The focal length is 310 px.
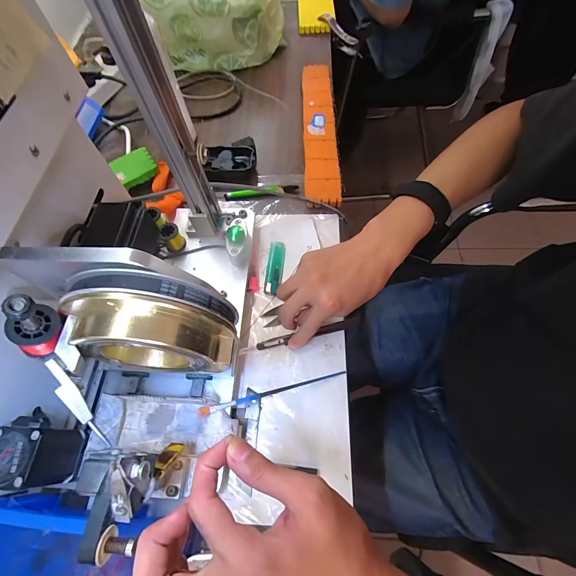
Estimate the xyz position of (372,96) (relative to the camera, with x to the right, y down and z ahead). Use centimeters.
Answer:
(25.7, -58.3, 94.0)

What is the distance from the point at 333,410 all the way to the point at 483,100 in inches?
64.99

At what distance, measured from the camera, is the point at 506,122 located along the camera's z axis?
0.340m

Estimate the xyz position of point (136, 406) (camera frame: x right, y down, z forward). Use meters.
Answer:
(-0.161, 0.125, 0.327)

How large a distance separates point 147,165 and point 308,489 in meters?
0.495

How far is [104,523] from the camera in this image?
0.635ft

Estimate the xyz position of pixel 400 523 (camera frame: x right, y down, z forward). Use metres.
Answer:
(0.149, 0.313, 0.410)

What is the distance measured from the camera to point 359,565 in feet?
0.563

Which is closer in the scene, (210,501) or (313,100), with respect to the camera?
(210,501)

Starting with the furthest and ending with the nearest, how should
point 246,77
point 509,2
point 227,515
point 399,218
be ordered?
point 509,2
point 246,77
point 399,218
point 227,515

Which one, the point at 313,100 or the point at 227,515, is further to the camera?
the point at 313,100

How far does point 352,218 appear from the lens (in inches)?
51.17

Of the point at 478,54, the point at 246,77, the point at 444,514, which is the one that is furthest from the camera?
the point at 478,54

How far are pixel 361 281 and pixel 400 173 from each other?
1.166m

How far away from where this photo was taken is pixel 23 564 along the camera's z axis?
0.287 meters

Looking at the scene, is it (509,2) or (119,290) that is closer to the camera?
(119,290)

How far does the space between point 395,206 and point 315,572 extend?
0.318 metres

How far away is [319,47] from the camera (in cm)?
66.8

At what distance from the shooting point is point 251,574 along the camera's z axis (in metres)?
0.154

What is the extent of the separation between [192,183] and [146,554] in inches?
12.79

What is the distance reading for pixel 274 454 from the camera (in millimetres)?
324

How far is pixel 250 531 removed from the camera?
0.169 meters

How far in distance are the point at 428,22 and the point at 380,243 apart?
75.6 centimetres
